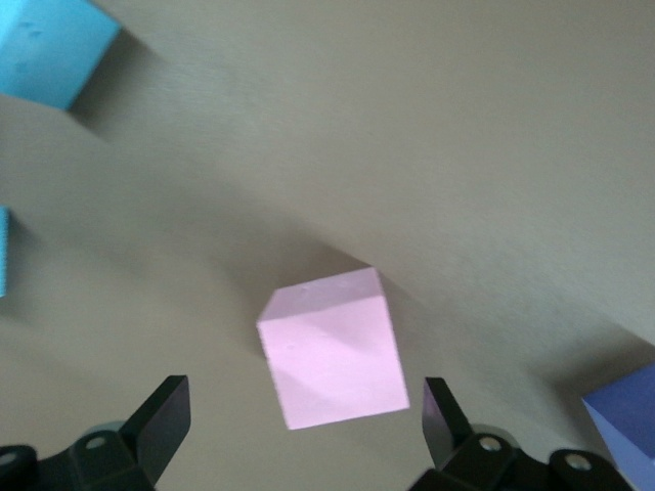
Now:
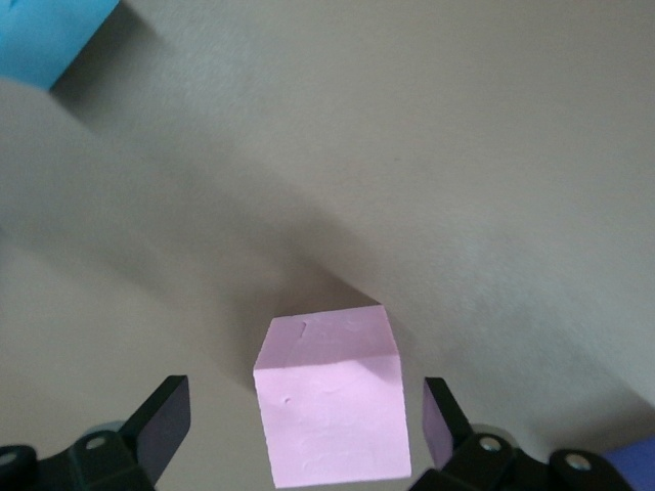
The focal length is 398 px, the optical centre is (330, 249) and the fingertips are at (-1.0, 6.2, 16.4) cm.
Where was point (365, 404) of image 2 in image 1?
[360, 344]
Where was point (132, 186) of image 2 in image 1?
[143, 184]
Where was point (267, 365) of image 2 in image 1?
[270, 318]
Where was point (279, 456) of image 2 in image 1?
[290, 400]
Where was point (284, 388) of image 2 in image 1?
[286, 336]
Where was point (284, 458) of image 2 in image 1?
[294, 401]
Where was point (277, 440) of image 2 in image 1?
[285, 384]
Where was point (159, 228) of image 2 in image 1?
[169, 219]
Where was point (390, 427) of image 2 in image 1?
[385, 364]
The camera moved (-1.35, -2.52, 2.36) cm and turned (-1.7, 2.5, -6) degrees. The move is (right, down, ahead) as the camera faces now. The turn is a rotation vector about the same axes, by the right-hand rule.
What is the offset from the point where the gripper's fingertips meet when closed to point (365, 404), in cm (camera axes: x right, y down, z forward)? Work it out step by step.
Match in image 1: (360, 344)
Lens distortion: small
Without the rotation = (360, 344) rotated by (1.7, -2.5, 6) degrees = (333, 333)
Parallax in y = 333 − 404 = -71 px
Pixels from centre = 333 − 249 = 84 px
Depth = (focal length × move down − pixels from centre × move ahead) ÷ parallax = (398 × (-2.52) − 84 × 2.36) ÷ (-71) = (-1002.96 − 198.24) ÷ (-71) = -1201.2 ÷ (-71) = 16.9 cm
Right of the camera = (x − centre x) × depth ÷ focal length = (365 − 330) × 16.9 ÷ 398 = 1.5 cm
Down from the camera = (y − centre y) × depth ÷ focal length = (404 − 249) × 16.9 ÷ 398 = 6.6 cm
From the fingertips = (right, down, depth) − fingertips = (1.5, 6.6, 16.9) − (-1.0, 6.2, 16.4) = (2.5, 0.4, 0.5) cm
Is that point where the fingertips would close? maybe
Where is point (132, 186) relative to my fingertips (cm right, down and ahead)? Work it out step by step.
Match in image 1: (143, 184)
Lens distortion: small
Without the rotation = (143, 184) rotated by (1.7, -2.5, 6) degrees = (129, 150)
Parallax in y = 150 − 186 = -36 px
Pixels from centre = 150 − 249 = -99 px
Depth = (focal length × move down − pixels from centre × move ahead) ÷ parallax = (398 × (-2.52) − (-99) × 2.36) ÷ (-36) = (-1002.96 − (-233.64)) ÷ (-36) = -769.32 ÷ (-36) = 21.4 cm
Right of the camera = (x − centre x) × depth ÷ focal length = (132 − 330) × 21.4 ÷ 398 = -10.6 cm
Down from the camera = (y − centre y) × depth ÷ focal length = (186 − 249) × 21.4 ÷ 398 = -3.4 cm
From the fingertips = (right, down, depth) − fingertips = (-10.6, -3.4, 21.4) − (-1.0, 6.2, 16.4) = (-9.6, -9.6, 5.0) cm
Is that point where the fingertips would close? no
